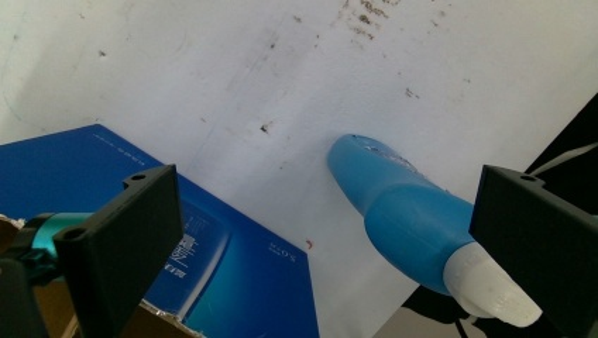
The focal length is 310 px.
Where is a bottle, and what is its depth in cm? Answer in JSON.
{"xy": [416, 217], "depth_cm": 15.4}
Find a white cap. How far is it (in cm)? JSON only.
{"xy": [483, 288], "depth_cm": 13.1}
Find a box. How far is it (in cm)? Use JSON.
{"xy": [232, 288], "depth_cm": 21.0}
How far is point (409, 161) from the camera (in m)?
0.318
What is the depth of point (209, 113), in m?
0.289
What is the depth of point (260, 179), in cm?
31.2
